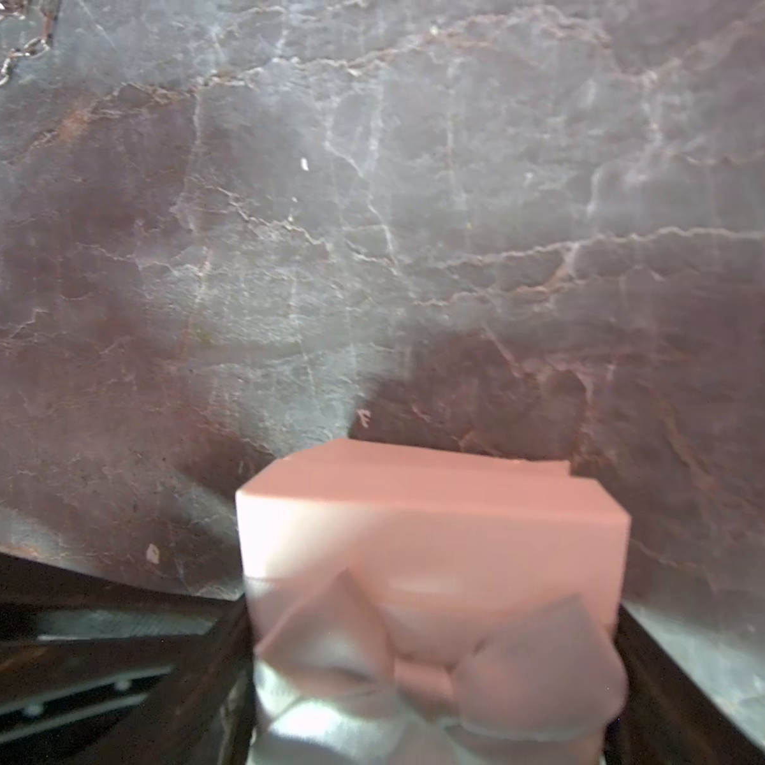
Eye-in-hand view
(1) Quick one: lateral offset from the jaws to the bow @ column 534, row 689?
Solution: 1.8cm right, roughly.
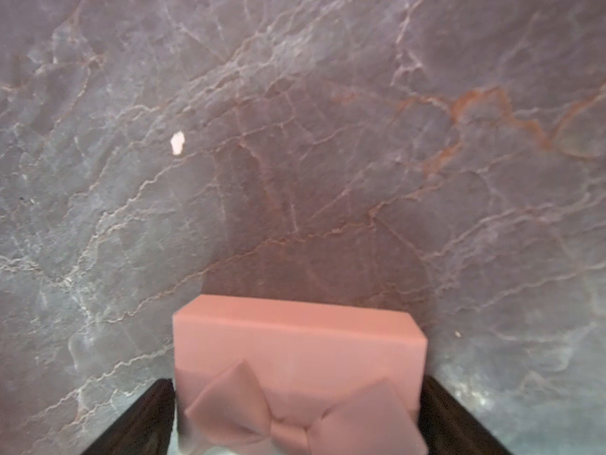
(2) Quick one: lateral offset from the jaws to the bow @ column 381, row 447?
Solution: 2.3cm right, roughly.
